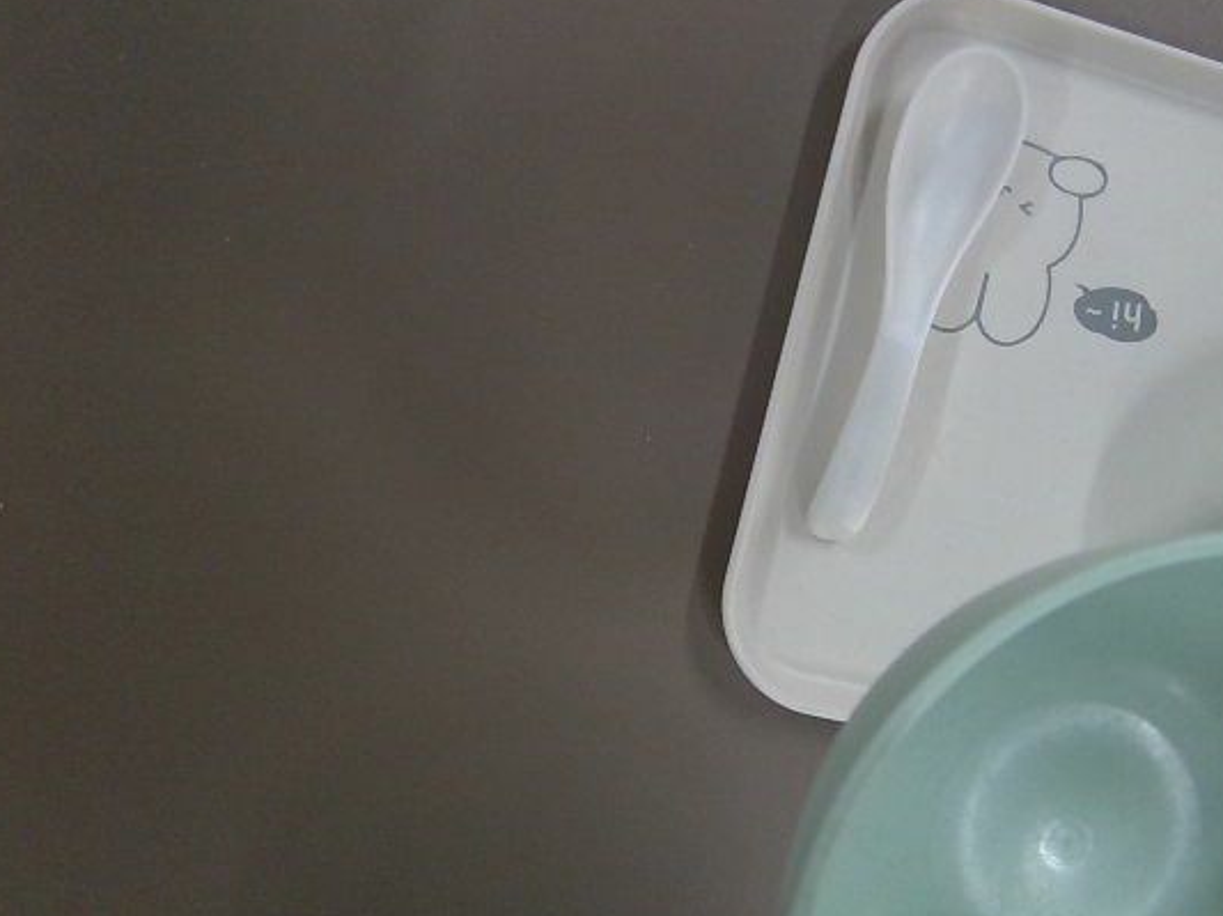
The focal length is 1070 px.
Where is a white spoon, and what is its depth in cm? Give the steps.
Pixel: (964, 120)
Endpoints: (808, 516), (994, 51)
Size in pixels = √((994 - 808)² + (516 - 51)²) = 501 px
Physical size ≈ 14.3 cm
Depth = focal length · physical size / size in pixels = 1070 · 14.3 / 501 = 30.5 cm
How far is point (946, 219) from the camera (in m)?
0.32
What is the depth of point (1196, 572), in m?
0.18
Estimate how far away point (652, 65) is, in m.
0.31
